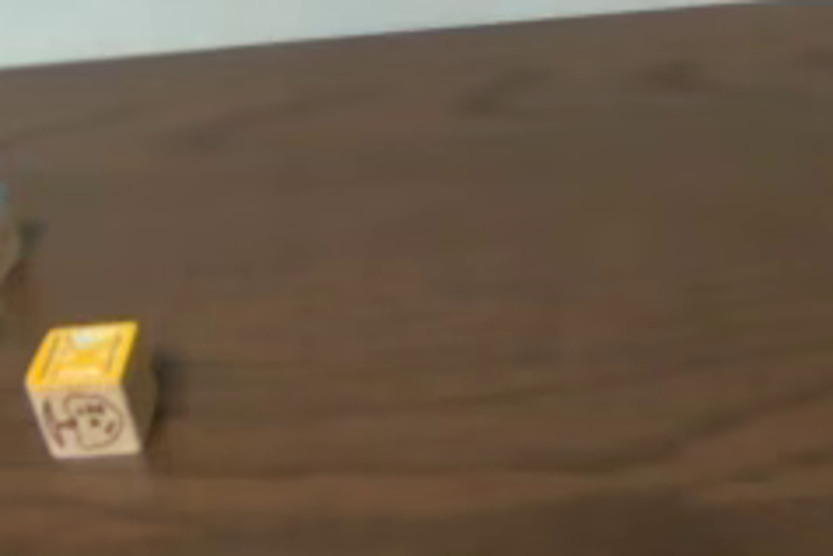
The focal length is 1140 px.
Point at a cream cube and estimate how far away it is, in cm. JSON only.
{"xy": [96, 368], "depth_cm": 34.8}
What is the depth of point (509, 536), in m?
0.315
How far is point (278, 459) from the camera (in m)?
0.349
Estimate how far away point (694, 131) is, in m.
0.494
